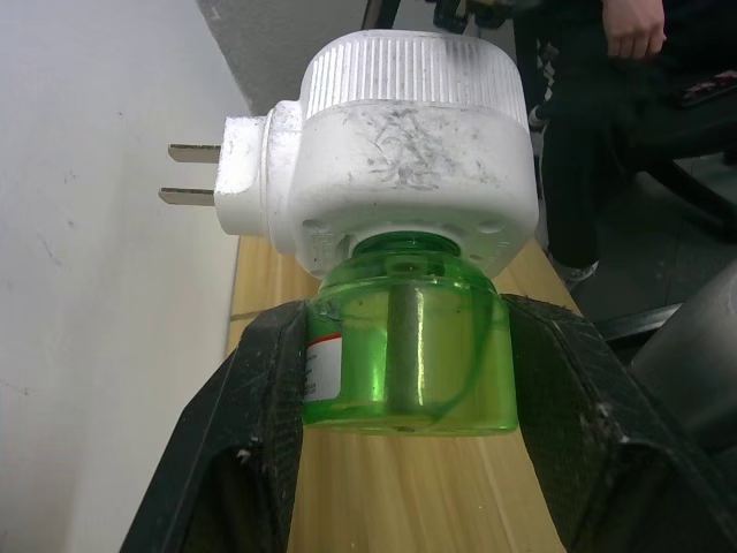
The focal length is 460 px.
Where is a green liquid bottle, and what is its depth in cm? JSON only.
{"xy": [409, 358], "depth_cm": 7.5}
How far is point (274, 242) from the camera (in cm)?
9.9
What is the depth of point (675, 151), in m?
0.85
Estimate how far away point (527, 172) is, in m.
0.09
